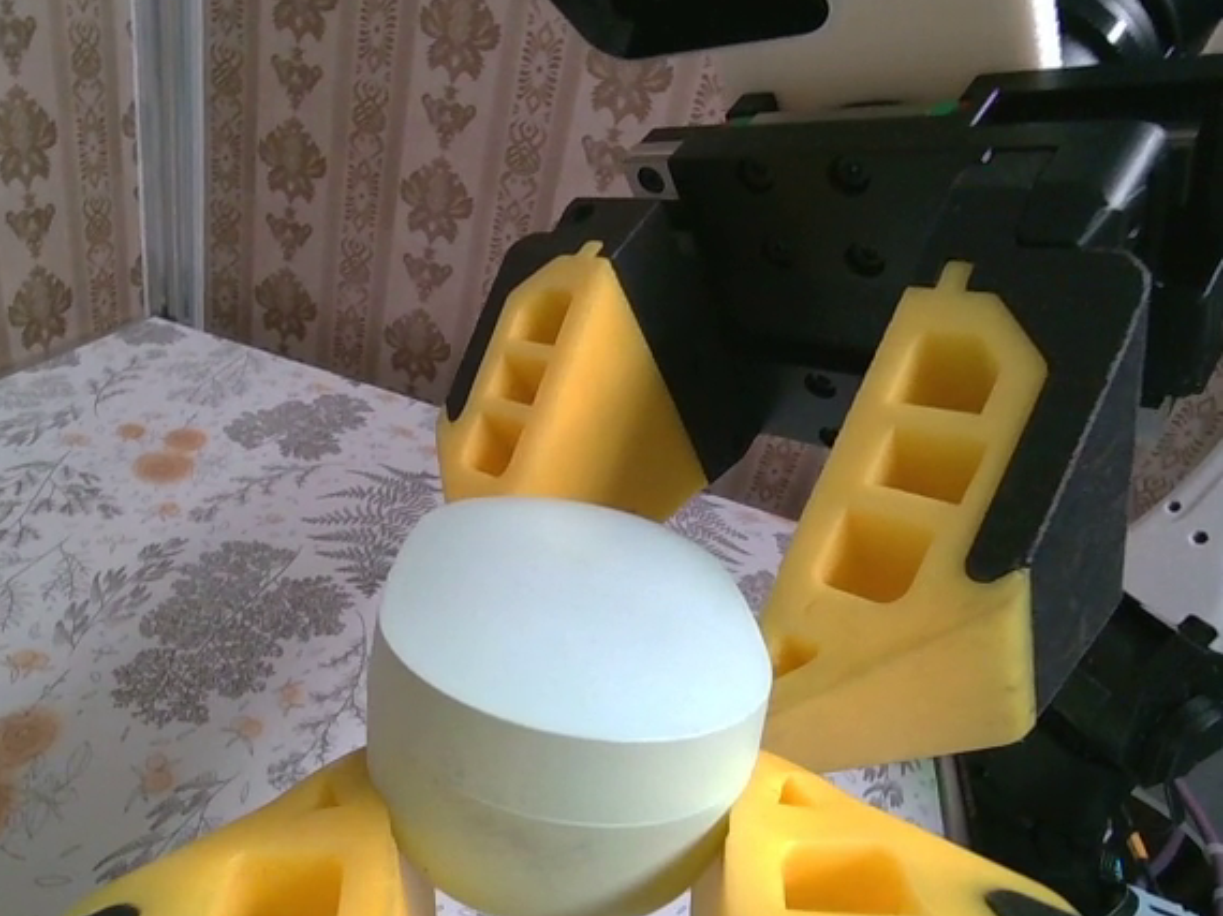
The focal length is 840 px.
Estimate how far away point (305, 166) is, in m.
0.747
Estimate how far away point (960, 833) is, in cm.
43.9
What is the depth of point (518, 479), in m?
0.133
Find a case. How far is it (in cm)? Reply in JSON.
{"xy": [569, 702], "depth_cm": 6.7}
